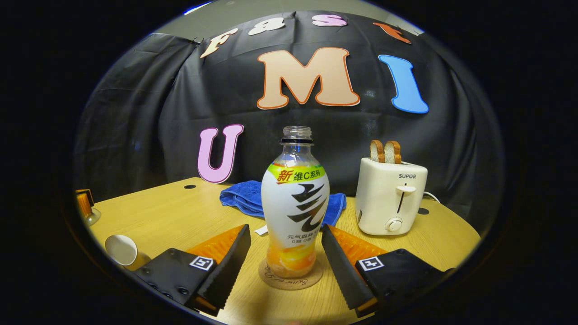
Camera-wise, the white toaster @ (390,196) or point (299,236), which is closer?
Going with point (299,236).

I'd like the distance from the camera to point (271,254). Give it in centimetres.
Estimated at 11.7 centimetres.

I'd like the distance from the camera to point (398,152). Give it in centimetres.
Depth: 22.3 centimetres.

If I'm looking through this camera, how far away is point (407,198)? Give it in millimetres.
I'd estimate 159 millimetres.

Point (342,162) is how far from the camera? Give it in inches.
15.8 inches, roughly.

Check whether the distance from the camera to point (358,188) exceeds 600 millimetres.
No.

